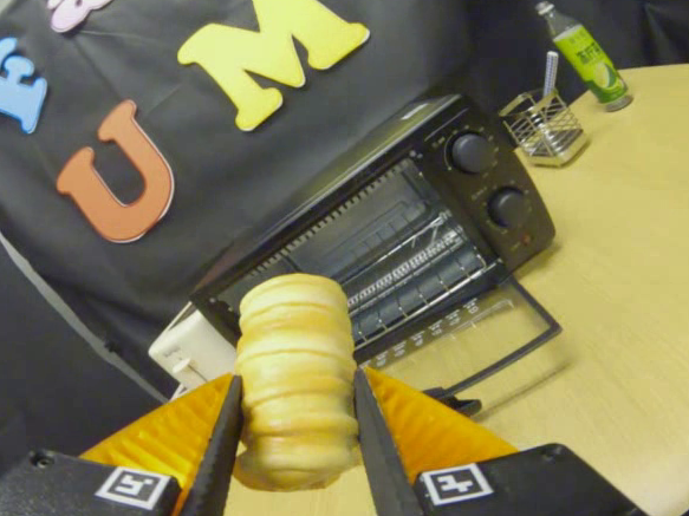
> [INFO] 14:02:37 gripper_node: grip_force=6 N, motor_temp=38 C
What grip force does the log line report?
6 N
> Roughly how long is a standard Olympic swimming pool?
50 metres
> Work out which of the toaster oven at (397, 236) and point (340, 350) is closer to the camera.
Point (340, 350).
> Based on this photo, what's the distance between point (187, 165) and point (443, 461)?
~82.3 cm.
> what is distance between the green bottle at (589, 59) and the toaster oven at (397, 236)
~42.1 cm.
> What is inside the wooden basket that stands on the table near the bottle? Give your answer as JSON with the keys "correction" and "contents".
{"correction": "The basket is made of metal wire, not wood", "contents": "what look like utensils, one with its handle sticking up"}
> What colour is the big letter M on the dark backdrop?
Yellow
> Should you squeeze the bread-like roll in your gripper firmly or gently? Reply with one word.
Gently
